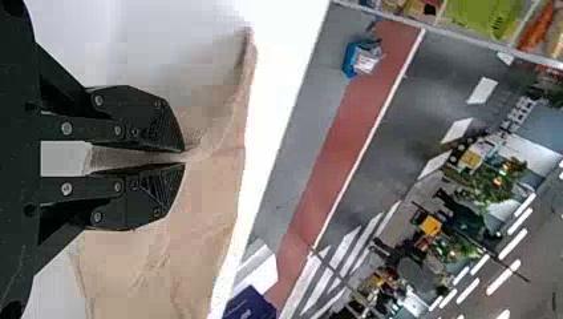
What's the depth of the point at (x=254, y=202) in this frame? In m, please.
0.63 m.
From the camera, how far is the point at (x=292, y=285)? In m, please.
4.13 m.
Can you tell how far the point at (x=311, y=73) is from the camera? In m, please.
1.84 m.
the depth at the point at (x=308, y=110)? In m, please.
2.04 m.
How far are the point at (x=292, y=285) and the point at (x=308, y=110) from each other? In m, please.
3.00 m.
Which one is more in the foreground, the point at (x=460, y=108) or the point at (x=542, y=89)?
The point at (x=460, y=108).
